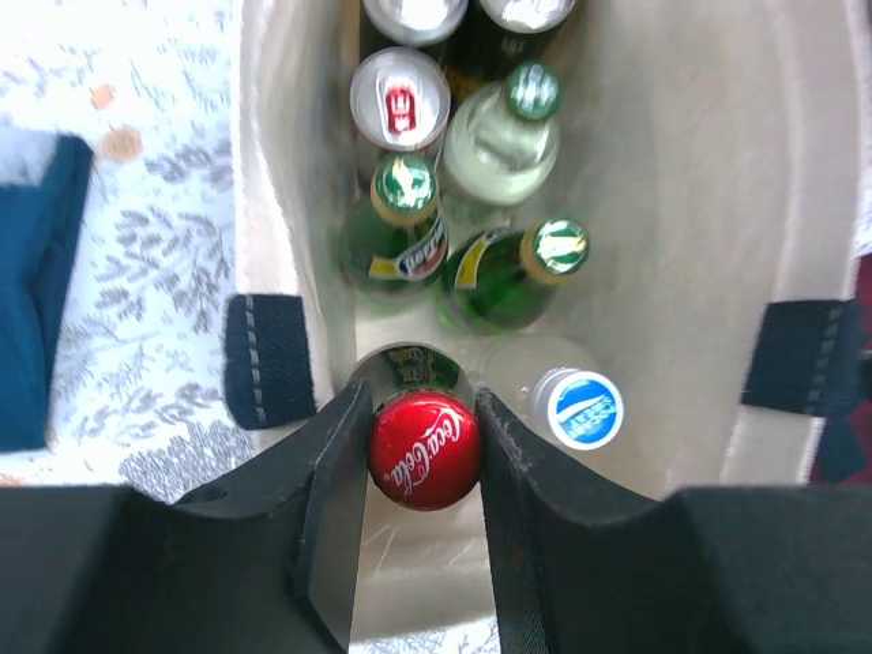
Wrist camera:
How far away does the can seen at (413, 23) sit from the point where this was shot? Answer in a sentence. Answer: The image puts the can seen at (413, 23) at a depth of 10.3 inches.
will need to grip the gold-rimmed green cap seen at (403, 191), how wide is it
Answer in a sentence. Answer: The breadth of the gold-rimmed green cap seen at (403, 191) is about 1.1 inches.
Tell me the distance from the camera to the gold-rimmed green cap seen at (403, 191). Answer in a sentence. Answer: The gold-rimmed green cap seen at (403, 191) sits 8.5 inches from the camera.
What depth would a depth sensor at the camera report for the Perrier-labelled bottle seen at (500, 279)? Answer in a sentence. Answer: The depth of the Perrier-labelled bottle seen at (500, 279) is 10.8 inches.
